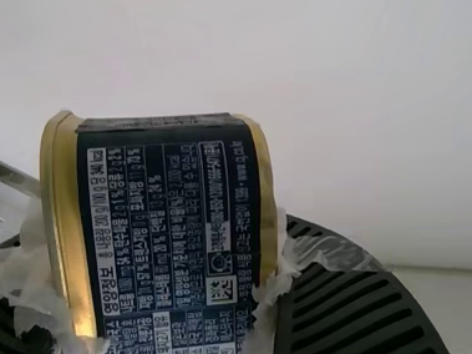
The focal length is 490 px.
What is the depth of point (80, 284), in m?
0.100
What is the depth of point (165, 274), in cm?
10.2
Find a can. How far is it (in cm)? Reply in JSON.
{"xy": [161, 208], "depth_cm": 10.0}
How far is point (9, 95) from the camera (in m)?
1.244
